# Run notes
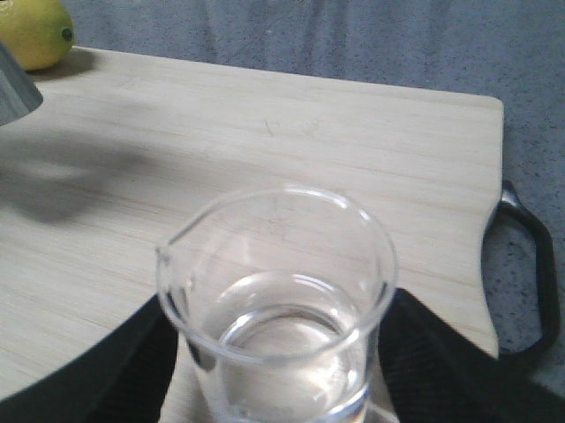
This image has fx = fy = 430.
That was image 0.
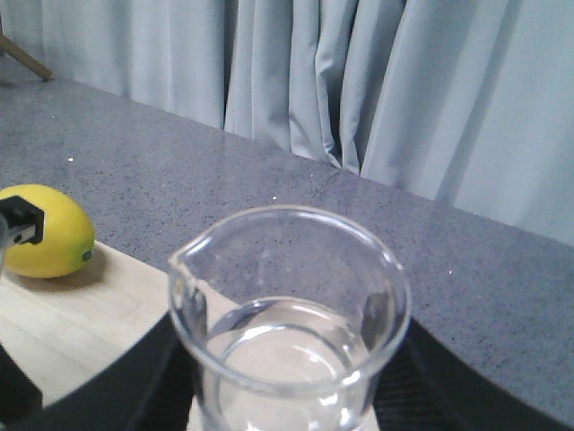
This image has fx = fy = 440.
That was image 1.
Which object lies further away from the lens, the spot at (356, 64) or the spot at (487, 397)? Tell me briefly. That's the spot at (356, 64).
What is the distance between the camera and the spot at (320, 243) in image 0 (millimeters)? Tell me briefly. 166 millimeters.
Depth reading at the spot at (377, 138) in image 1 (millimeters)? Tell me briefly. That's 588 millimeters.
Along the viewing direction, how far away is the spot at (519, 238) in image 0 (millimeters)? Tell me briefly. That's 202 millimeters.
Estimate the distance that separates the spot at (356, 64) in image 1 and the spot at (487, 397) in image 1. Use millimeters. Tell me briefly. About 523 millimeters apart.
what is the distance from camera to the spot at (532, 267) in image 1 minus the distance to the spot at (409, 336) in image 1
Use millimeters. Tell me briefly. Approximately 393 millimeters.
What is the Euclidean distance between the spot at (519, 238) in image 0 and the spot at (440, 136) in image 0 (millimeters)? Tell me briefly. The distance is about 69 millimeters.
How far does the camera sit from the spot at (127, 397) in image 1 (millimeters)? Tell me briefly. About 70 millimeters from the camera.
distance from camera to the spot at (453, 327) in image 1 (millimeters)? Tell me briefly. The camera is 385 millimeters from the spot at (453, 327) in image 1.
